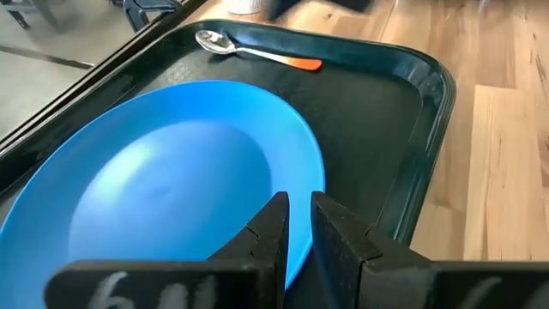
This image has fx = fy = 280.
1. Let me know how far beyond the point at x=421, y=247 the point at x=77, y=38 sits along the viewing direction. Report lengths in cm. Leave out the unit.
248.1
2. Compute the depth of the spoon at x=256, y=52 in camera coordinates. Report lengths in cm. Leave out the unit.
35.3
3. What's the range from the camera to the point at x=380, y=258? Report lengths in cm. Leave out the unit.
5.9
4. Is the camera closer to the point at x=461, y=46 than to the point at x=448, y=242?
Nope
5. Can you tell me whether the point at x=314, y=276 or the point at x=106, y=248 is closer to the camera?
point at x=314, y=276
